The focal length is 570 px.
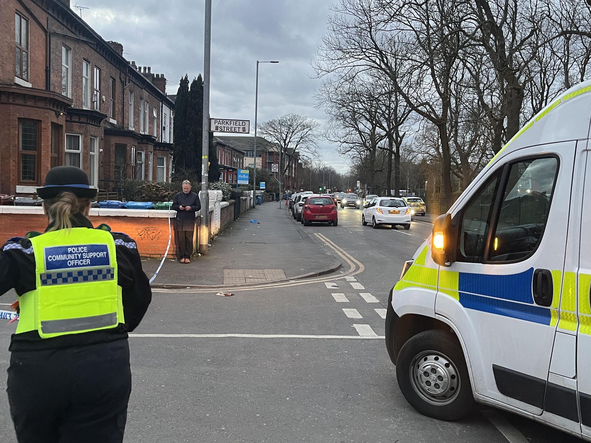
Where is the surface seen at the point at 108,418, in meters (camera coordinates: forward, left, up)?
(2.40, 0.79, -0.83)

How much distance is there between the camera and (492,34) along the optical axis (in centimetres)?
2183

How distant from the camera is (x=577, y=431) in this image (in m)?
3.29

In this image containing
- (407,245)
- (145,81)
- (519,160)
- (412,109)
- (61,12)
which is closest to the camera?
(519,160)

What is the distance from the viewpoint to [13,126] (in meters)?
18.7

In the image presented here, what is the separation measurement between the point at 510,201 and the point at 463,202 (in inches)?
15.4

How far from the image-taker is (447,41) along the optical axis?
2029 cm

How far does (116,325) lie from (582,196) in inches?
103

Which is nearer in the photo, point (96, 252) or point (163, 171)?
point (96, 252)

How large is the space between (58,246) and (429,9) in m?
21.7

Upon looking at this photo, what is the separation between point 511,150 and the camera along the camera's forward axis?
386cm

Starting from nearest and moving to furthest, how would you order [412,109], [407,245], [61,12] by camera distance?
[407,245] → [61,12] → [412,109]

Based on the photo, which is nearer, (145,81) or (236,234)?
(236,234)

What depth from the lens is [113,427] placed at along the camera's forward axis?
2425 mm

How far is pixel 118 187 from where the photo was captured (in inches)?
1057

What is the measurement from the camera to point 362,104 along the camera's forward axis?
4879 cm

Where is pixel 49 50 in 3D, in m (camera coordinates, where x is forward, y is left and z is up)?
(22.25, 9.61, 6.67)

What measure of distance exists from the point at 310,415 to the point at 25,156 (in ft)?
59.3

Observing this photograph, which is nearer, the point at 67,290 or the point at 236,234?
the point at 67,290

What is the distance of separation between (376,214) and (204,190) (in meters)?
15.3

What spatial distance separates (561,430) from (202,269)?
925 cm

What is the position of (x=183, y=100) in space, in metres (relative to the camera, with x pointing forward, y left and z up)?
(34.12, 6.69, 7.25)

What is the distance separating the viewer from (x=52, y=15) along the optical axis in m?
22.4
